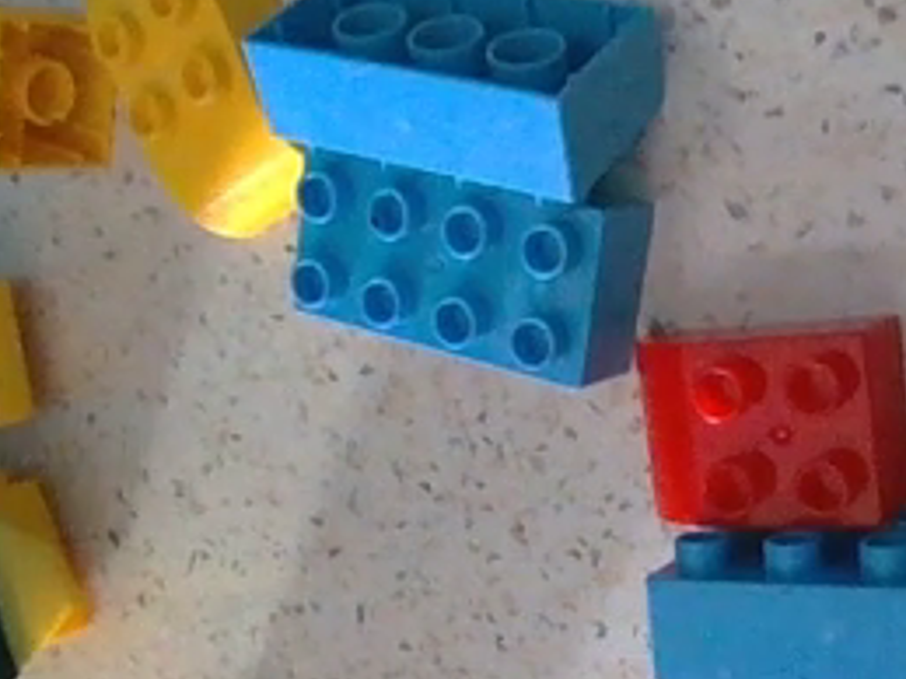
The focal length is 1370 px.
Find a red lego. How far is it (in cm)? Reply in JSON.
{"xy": [781, 421], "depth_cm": 22.2}
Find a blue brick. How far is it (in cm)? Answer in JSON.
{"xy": [494, 85], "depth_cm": 21.2}
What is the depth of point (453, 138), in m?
0.22
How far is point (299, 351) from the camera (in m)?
0.29
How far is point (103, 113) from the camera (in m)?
0.29
